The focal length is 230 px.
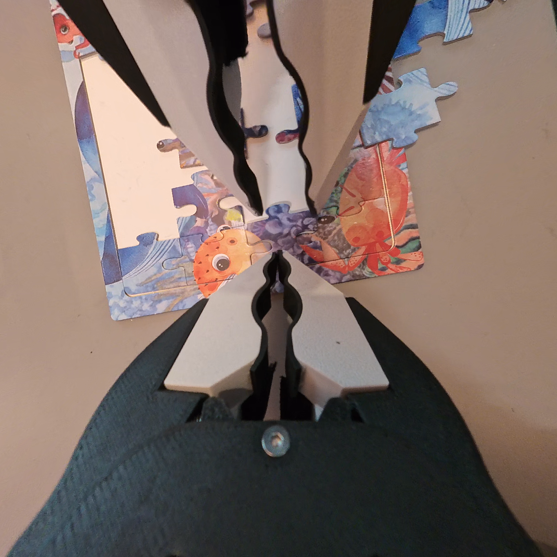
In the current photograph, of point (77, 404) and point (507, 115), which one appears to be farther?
point (77, 404)

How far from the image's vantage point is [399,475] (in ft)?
0.145

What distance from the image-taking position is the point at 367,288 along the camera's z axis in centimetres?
15.2

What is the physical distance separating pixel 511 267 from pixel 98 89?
296mm

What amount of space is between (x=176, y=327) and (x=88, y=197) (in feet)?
0.493

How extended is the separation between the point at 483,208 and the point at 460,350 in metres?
0.089

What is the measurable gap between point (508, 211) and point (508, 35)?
0.339 ft

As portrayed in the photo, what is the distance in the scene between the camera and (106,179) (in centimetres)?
16.6

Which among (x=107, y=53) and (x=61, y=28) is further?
(x=61, y=28)

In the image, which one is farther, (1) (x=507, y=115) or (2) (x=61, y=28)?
(2) (x=61, y=28)

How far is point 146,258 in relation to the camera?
164 mm

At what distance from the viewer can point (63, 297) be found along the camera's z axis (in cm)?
17.1

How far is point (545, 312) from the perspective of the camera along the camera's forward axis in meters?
0.142

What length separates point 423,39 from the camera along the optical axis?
0.471 ft

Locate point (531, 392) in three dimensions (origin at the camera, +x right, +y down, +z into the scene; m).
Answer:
(0.156, 0.070, 0.144)

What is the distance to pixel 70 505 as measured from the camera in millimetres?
44

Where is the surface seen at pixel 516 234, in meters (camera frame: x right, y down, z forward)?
(0.144, -0.027, 0.142)

